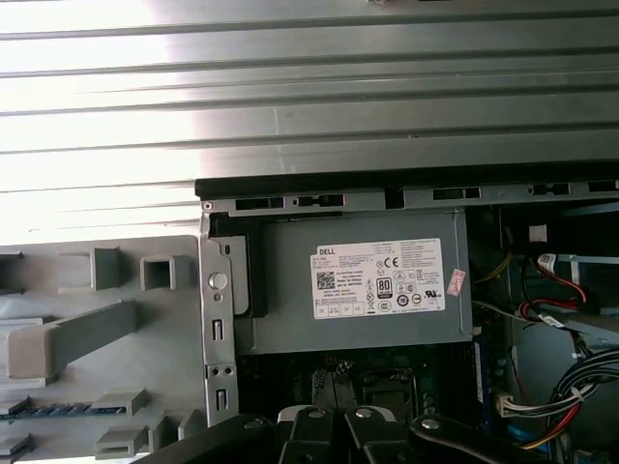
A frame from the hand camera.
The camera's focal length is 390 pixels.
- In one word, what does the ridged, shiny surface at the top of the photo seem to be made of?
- Metal
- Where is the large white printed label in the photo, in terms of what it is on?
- The label is on the flat grey metal case of the power supply.
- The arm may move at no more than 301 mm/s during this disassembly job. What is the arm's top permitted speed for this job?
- 301 mm/s
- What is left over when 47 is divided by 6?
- The remainder is 5.
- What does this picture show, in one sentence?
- It shows the inside of an opened desktop computer, with a labelled power supply, bundled wires and a dark gripper at the bottom edge, lying on a ridged silvery surface.
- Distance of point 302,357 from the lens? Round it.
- 14 inches.
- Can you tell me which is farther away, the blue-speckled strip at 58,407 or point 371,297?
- The blue-speckled strip at 58,407.
